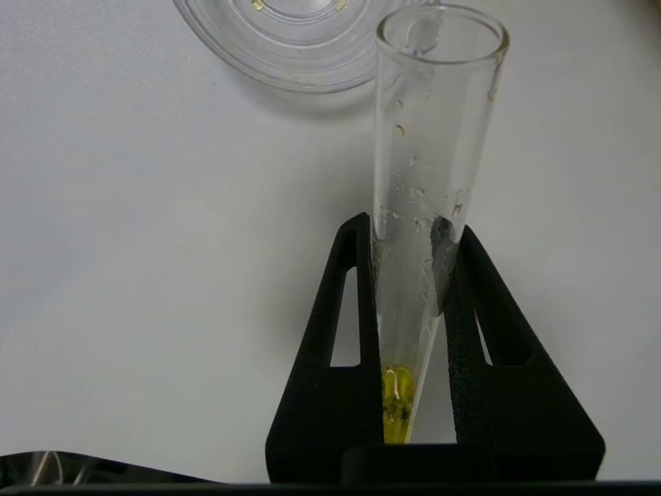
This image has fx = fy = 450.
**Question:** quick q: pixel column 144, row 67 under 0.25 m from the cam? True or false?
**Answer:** True

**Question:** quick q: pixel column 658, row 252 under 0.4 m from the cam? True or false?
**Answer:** True

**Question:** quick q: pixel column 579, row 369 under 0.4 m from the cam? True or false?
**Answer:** True

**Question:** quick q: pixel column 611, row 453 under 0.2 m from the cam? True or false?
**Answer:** False

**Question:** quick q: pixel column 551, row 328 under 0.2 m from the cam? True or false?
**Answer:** False

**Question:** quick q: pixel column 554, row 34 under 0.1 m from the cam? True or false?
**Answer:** False

